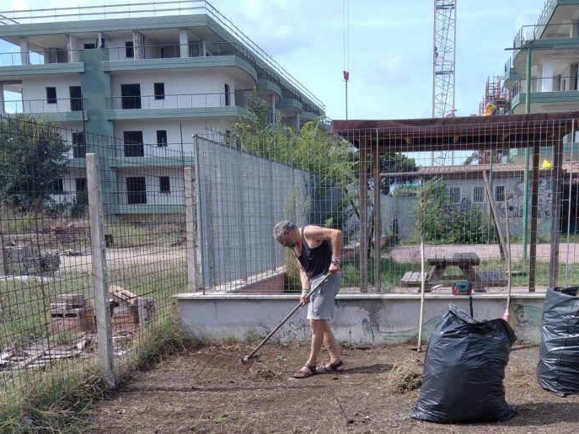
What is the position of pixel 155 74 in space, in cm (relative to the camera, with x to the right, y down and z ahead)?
(-787, -840, 2808)

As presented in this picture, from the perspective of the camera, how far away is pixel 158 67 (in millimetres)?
27146

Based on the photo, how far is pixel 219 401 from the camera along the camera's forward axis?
423 cm

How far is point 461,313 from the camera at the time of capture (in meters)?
3.63

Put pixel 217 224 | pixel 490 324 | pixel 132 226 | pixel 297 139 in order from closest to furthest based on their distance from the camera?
pixel 490 324
pixel 132 226
pixel 217 224
pixel 297 139

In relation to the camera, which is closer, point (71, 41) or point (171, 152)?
point (171, 152)

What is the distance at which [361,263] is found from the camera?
597 centimetres

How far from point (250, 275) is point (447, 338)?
3782 millimetres

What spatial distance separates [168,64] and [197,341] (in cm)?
2407

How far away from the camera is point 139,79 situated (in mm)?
28383

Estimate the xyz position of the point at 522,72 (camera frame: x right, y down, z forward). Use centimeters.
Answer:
(1468, -906, 2865)

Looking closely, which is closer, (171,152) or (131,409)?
(131,409)

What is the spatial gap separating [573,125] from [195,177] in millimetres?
4604

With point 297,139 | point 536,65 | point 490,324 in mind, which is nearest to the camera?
point 490,324

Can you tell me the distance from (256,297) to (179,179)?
1.80 m

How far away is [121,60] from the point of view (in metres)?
28.0

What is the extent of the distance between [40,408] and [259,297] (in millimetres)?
2591

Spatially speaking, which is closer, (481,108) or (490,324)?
(490,324)

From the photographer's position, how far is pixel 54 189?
4.19m

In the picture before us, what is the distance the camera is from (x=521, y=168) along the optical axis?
35.5 feet

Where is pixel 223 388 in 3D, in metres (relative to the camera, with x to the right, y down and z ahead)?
(-0.63, 1.66, 4.55)

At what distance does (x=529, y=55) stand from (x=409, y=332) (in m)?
10.1

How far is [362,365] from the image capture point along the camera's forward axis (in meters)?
5.08
